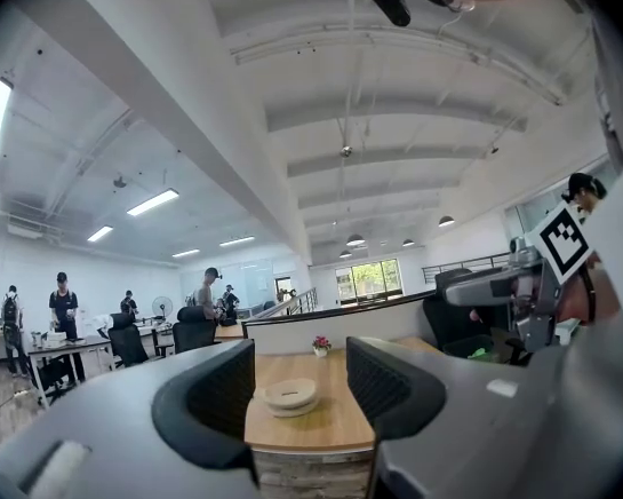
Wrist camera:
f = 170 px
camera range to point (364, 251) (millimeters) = 6212
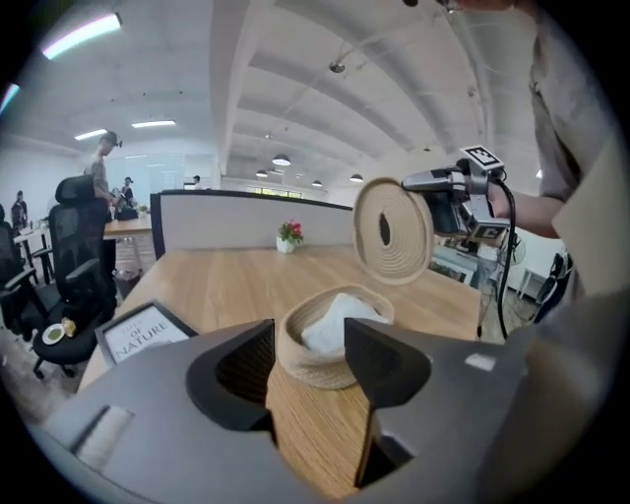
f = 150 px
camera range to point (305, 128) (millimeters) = 3976
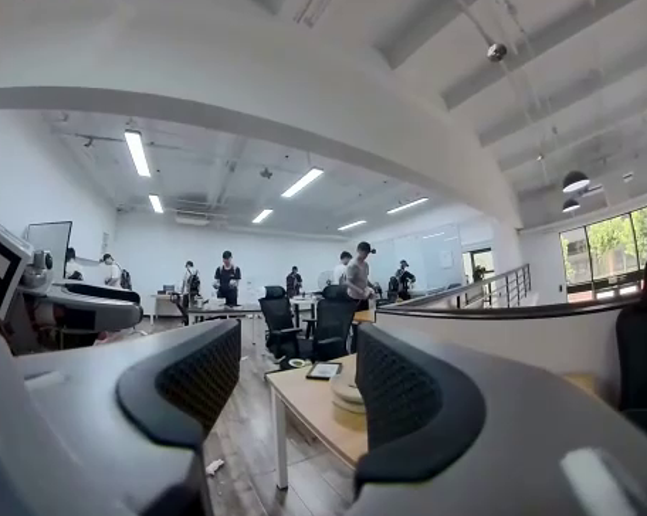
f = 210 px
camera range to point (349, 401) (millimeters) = 737
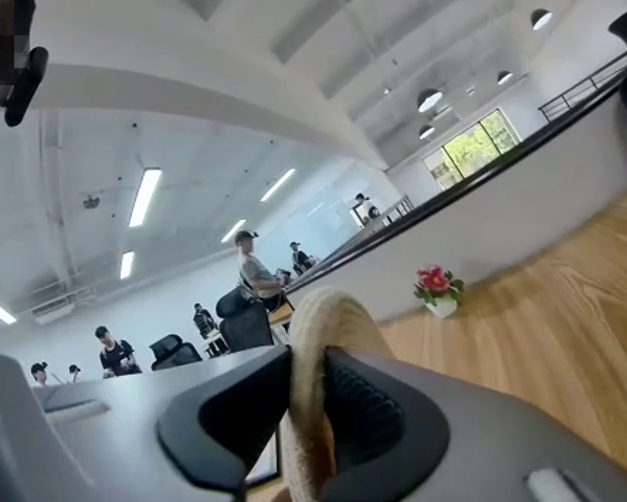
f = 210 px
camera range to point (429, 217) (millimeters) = 555
